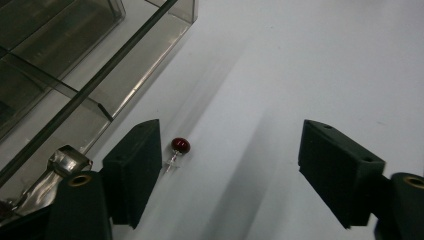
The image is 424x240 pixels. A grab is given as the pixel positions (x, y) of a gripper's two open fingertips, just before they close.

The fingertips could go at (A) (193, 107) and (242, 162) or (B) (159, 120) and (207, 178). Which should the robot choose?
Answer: B

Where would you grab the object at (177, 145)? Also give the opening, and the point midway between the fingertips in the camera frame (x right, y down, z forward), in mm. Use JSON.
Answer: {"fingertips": [[158, 133], [195, 172]], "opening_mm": 33, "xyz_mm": [-21, 19, 129]}

